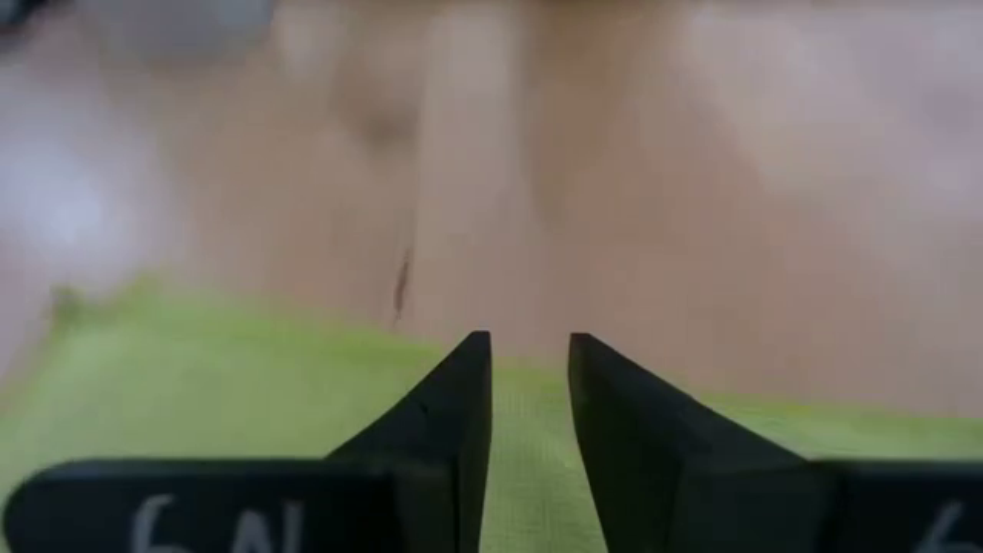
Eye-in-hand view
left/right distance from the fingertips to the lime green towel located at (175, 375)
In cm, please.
For the lime green towel located at (175, 375): 10.0 centimetres to the left.

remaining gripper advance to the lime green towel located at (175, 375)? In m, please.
About 0.025 metres, forward only.

